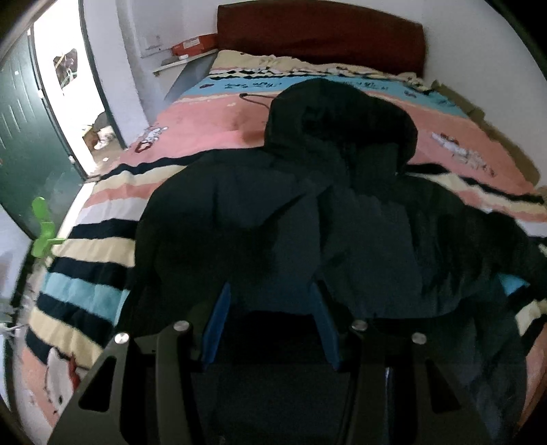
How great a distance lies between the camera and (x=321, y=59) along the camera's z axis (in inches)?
39.38

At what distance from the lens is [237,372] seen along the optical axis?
0.139 metres

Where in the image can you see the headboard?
[318, 38]

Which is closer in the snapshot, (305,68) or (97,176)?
(305,68)

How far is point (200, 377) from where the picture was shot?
0.447ft

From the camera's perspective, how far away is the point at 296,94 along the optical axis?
331mm

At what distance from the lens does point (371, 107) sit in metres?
0.367

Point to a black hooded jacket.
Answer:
(308, 212)

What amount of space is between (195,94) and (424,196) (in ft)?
3.197

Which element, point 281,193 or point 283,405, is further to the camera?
point 281,193

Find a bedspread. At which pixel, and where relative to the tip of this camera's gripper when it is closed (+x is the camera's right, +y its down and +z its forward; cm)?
(103, 246), offset (-28.2, -0.8, 13.8)

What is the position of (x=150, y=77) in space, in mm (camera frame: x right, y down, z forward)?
(-699, -894, 825)

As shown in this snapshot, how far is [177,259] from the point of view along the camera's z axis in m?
0.179

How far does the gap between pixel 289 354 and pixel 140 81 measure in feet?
4.368

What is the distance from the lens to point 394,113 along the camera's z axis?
346 mm

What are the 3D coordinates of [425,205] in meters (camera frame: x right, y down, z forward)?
(0.241, -0.039, 0.260)

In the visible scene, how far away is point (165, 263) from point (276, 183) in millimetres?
145

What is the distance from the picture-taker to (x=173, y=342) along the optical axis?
63mm

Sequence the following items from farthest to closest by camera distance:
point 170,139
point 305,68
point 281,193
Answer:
point 305,68
point 170,139
point 281,193

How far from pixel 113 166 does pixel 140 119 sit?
0.765m
